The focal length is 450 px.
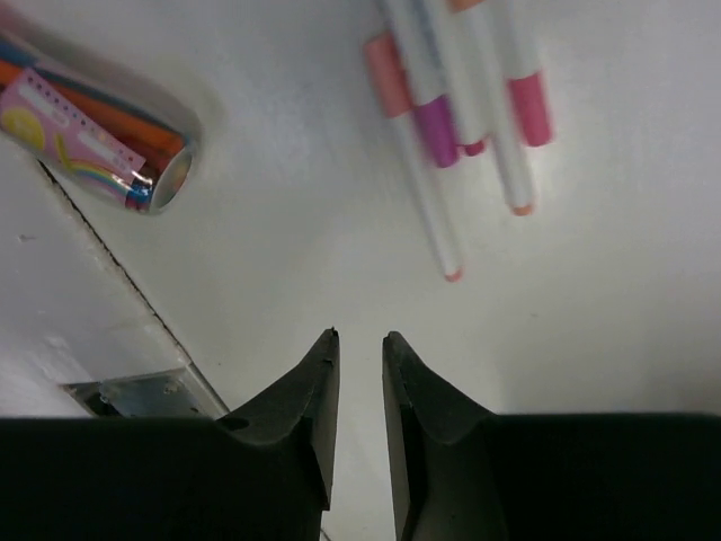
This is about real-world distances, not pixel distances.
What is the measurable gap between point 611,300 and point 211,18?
0.238 metres

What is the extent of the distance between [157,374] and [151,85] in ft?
0.690

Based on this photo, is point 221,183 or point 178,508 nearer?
point 178,508

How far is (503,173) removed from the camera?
205mm

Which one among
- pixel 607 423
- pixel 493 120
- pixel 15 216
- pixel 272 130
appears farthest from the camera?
pixel 15 216

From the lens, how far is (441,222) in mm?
224

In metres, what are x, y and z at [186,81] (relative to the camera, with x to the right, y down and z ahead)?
(-0.084, -0.089, 0.202)

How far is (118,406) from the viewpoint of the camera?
0.314 m

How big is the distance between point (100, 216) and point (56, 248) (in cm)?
4.0

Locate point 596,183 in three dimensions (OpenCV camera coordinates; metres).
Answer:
(0.104, -0.043, 0.202)

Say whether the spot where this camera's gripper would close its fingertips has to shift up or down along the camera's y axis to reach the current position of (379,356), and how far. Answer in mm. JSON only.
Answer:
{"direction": "down", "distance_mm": 31}

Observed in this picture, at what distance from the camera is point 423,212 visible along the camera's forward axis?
223mm

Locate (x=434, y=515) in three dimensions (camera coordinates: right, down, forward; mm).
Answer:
(10, 36, 66)

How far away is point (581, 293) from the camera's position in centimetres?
23.8

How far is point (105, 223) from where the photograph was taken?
10.14 inches

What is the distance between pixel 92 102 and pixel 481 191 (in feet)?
0.576

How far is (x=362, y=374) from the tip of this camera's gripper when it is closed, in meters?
0.159

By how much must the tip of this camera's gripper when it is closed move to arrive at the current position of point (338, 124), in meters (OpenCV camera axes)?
(-0.011, -0.091, 0.055)

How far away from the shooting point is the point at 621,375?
0.267 m

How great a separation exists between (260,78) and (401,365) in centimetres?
15.1

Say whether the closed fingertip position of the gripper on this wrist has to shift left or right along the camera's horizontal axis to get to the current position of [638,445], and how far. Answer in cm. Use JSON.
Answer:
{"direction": "right", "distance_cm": 2.3}

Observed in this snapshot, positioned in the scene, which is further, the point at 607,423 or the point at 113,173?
the point at 113,173

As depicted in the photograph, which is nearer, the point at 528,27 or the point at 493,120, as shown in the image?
the point at 528,27

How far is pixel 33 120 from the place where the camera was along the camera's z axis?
7.13 inches

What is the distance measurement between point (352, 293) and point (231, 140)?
10.6 centimetres

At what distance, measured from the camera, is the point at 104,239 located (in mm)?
265

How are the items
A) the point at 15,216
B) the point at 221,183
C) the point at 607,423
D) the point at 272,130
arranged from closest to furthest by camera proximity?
1. the point at 607,423
2. the point at 272,130
3. the point at 221,183
4. the point at 15,216
